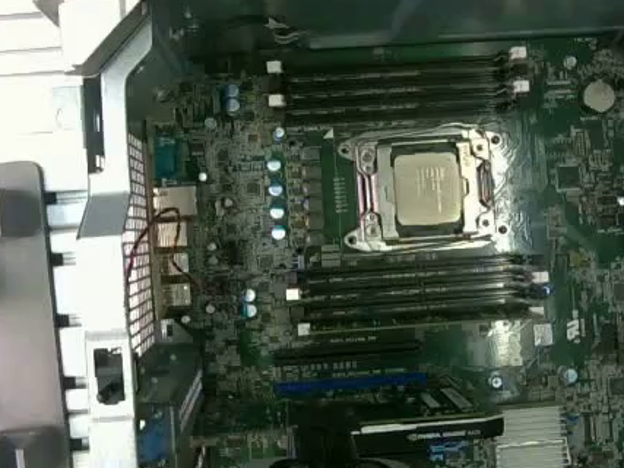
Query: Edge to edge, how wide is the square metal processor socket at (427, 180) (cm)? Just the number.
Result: 4.1
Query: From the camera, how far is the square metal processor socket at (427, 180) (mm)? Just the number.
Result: 352
